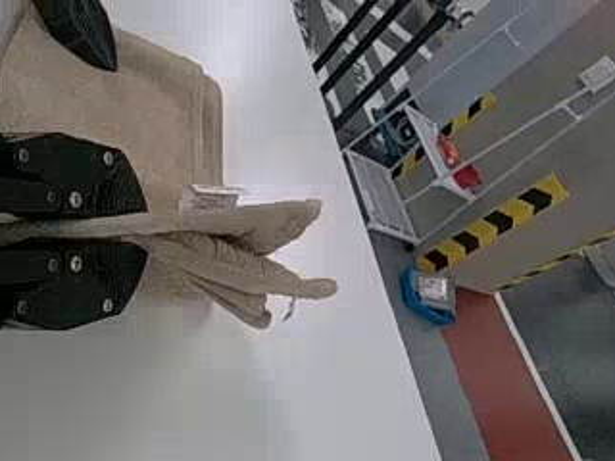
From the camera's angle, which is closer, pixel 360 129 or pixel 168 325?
pixel 168 325

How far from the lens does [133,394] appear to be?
0.240 metres

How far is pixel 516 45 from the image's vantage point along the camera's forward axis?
2116 mm

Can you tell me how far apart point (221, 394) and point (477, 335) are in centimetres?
240.0

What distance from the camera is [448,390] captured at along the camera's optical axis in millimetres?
1906

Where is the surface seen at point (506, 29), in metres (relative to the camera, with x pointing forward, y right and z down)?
(2.059, 0.967, -0.979)

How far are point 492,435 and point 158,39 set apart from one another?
2.138 m

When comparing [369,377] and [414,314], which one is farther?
[414,314]

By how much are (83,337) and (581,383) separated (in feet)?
12.009

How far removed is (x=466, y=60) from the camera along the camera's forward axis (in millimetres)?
2385

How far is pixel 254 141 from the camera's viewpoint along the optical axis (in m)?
0.472

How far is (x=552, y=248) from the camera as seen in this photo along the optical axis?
237.0 centimetres

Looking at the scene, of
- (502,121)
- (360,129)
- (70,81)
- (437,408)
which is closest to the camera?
(70,81)

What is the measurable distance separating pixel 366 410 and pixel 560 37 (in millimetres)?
2319

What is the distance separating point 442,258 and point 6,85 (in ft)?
7.284

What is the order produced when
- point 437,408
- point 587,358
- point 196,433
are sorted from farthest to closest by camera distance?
point 587,358, point 437,408, point 196,433

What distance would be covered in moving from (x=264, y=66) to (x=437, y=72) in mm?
2293

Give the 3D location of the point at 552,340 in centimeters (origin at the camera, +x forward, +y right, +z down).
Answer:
(315.5, 180.9, 81.9)

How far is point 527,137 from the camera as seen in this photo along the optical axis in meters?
2.017

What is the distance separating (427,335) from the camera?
6.714 feet

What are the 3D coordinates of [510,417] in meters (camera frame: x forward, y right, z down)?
(2.136, 1.017, 0.944)

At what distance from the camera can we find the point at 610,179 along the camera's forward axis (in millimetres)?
1895
